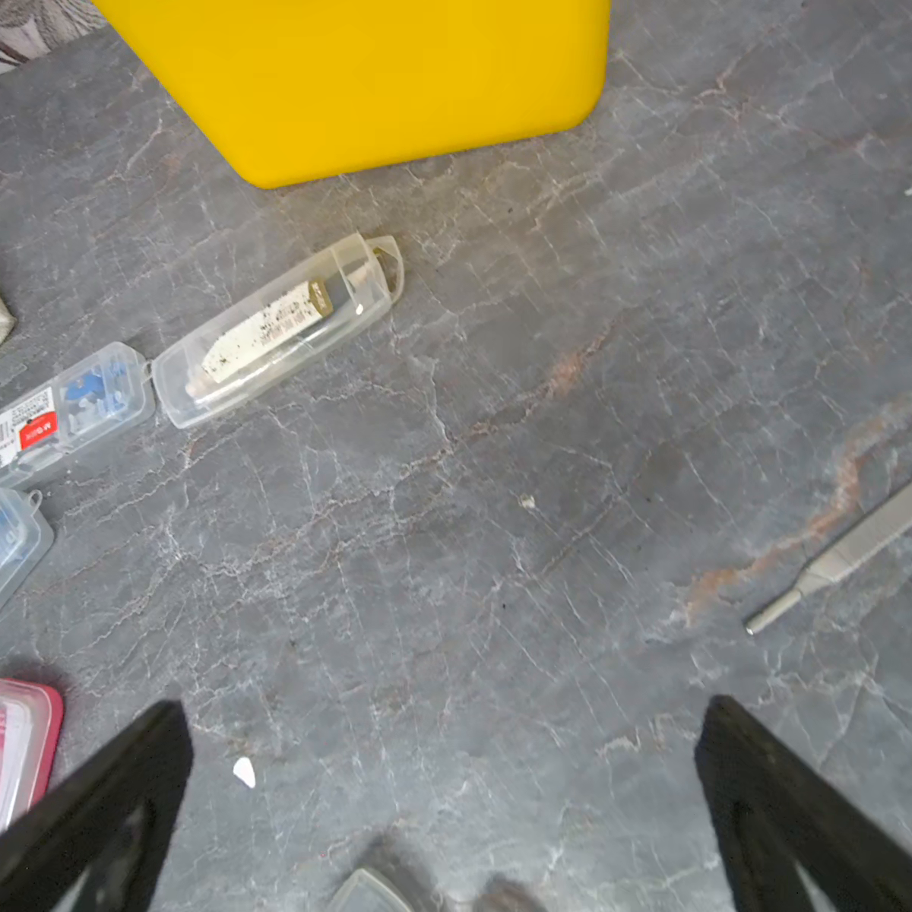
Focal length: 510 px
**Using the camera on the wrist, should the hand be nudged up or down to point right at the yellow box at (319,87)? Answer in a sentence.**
That's a move up.

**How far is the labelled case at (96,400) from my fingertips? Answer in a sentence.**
I'd put it at 266 mm.

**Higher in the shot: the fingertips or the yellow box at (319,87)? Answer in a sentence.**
The yellow box at (319,87) is higher in the shot.

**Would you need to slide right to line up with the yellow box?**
No.

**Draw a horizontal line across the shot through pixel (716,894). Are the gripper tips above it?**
Yes.

